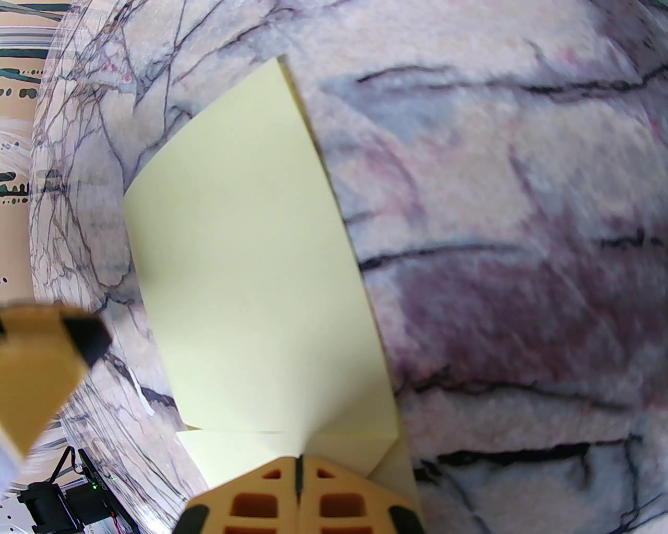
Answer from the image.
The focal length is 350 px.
(1) hey which is further back, pixel column 323, row 139 or pixel column 92, row 445
Return JSON.
Solution: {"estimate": "pixel column 92, row 445"}
(2) Between pixel column 92, row 445 and pixel column 323, row 139, what's the distance? (in inches) Return JSON.
Solution: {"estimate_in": 18}
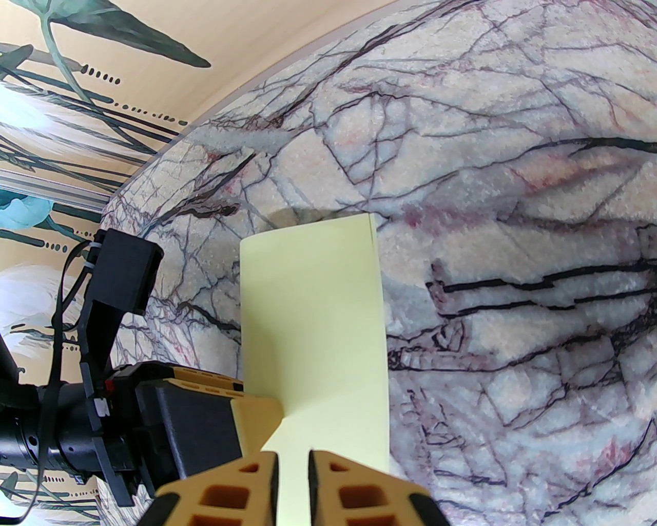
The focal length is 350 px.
(3) hey which is further back, pixel column 407, row 226 or pixel column 235, row 338
Return JSON.
Solution: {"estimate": "pixel column 235, row 338"}
(4) Between pixel column 157, row 323 and pixel column 235, row 338, what's the distance? (in inches) Return JSON.
Solution: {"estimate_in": 6}
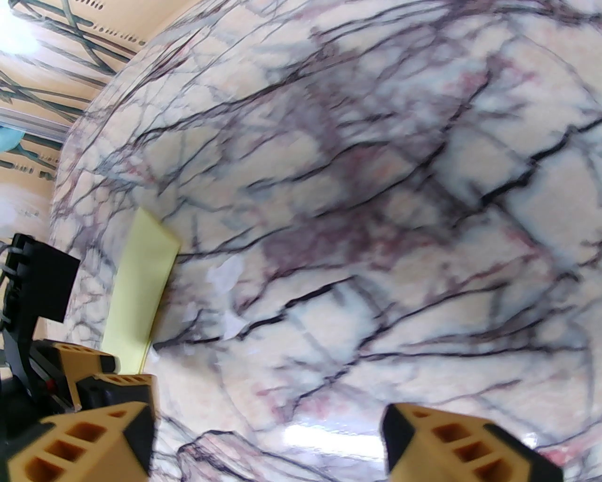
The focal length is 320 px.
(5) hey which is further back, pixel column 77, row 152 or pixel column 280, row 56
Return JSON.
Solution: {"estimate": "pixel column 77, row 152"}
(6) Between pixel column 77, row 152 and pixel column 154, row 286, what's the distance? (in inches) Return JSON.
Solution: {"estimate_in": 16}
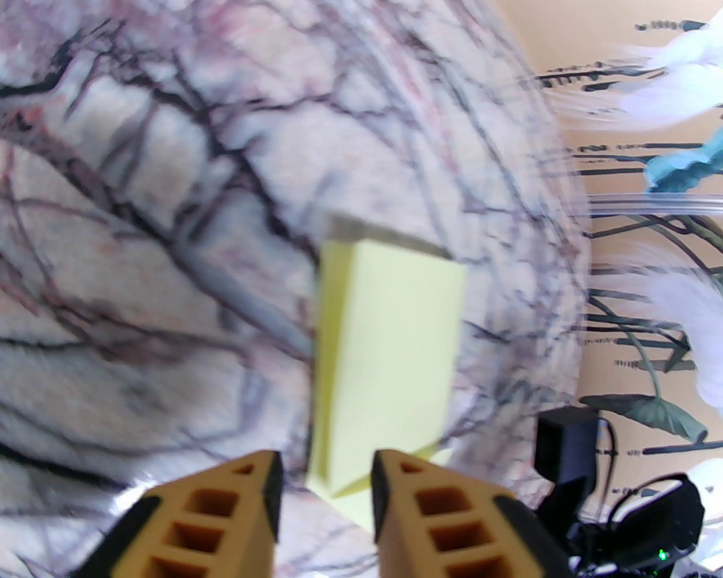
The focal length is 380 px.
(7) hey which is further back, pixel column 327, row 103 or pixel column 411, row 269
Return JSON.
Solution: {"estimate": "pixel column 411, row 269"}
(8) Between pixel column 104, row 376 and pixel column 372, row 110, what's the distance? (in inches) Return JSON.
Solution: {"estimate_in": 6}
